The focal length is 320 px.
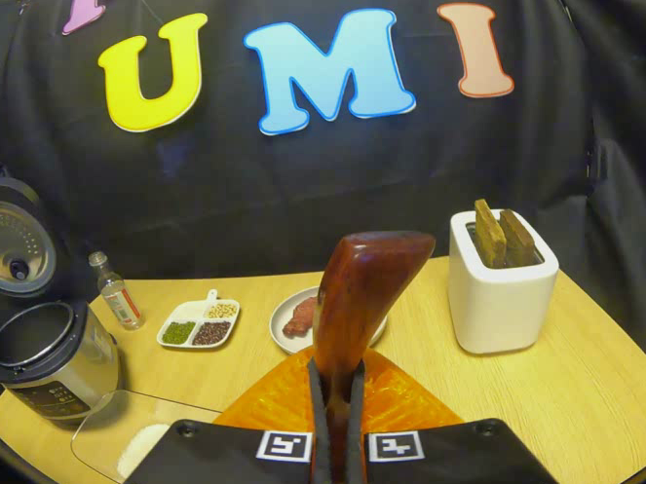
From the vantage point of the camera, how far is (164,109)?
0.623m

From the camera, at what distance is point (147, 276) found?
0.829 meters

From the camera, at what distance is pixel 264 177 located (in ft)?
2.357

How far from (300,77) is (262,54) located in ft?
0.387

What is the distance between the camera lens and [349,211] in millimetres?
753

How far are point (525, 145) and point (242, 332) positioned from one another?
841 mm

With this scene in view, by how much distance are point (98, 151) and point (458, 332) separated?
94.1cm

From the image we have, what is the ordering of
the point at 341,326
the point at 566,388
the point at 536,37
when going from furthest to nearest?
1. the point at 536,37
2. the point at 566,388
3. the point at 341,326

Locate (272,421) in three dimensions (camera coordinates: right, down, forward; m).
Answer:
(-0.016, 0.065, 0.083)

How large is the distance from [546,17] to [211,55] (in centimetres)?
91.4

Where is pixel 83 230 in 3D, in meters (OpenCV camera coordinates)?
(-0.735, -0.018, 0.748)

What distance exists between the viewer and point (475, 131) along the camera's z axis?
65.9cm

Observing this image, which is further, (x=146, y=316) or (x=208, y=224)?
(x=208, y=224)

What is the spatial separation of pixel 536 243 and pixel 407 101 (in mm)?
475

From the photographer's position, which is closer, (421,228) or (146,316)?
(146,316)

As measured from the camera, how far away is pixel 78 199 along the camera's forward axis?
27.73 inches

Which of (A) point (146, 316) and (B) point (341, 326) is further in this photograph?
(A) point (146, 316)

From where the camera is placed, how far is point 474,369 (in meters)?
0.362

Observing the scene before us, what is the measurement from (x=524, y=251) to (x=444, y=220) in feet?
1.496

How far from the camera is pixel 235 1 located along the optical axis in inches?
20.69

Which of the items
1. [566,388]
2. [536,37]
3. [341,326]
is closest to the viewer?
[341,326]

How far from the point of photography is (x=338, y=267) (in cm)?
9.1

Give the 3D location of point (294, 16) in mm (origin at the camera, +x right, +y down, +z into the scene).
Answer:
(-75, -596, 549)
